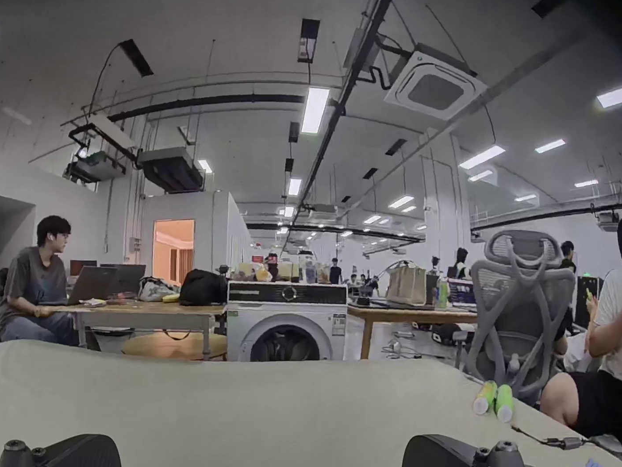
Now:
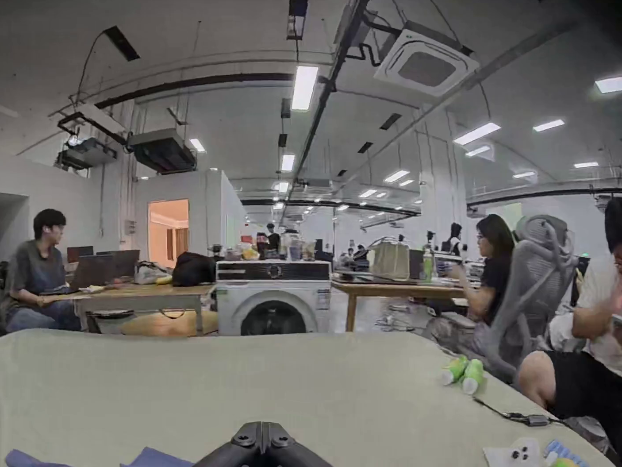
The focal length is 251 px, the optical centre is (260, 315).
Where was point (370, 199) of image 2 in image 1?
[374, 225]
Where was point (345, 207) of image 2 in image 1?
[348, 233]
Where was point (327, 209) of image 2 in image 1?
[330, 235]
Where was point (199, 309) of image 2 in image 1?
[207, 331]
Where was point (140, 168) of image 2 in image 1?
[148, 186]
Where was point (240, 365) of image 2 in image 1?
[259, 395]
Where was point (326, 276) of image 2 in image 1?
[343, 300]
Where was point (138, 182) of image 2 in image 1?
[145, 199]
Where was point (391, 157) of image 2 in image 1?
[396, 183]
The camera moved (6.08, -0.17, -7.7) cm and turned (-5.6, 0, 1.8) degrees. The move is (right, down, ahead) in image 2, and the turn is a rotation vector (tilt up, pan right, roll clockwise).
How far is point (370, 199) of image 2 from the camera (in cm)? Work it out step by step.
Match in image 1: (374, 225)
Lens distortion: too large to triangulate
Depth ~ 750.2 cm
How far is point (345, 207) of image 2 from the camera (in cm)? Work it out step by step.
Match in image 1: (348, 233)
Lens distortion: too large to triangulate
Depth ~ 734.3 cm
